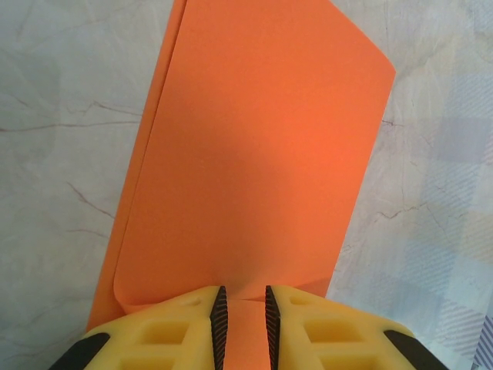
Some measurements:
[INFO] end effector line-up move for the folded paper seen at 254,139: 0.3 centimetres right / 4.5 centimetres up
[INFO] forward fingertip travel left to the folded paper seen at 254,139: 2.0 centimetres
